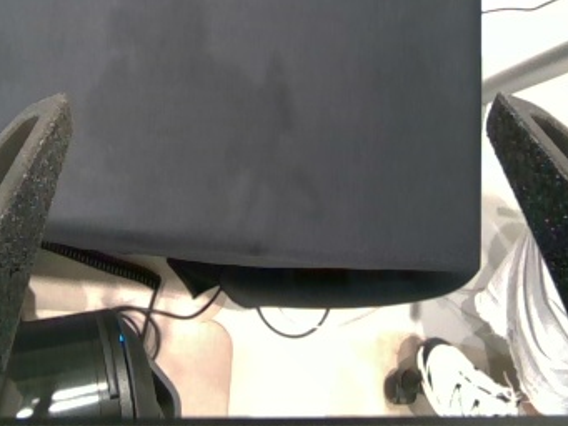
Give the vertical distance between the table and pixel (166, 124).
Around 0.0 cm
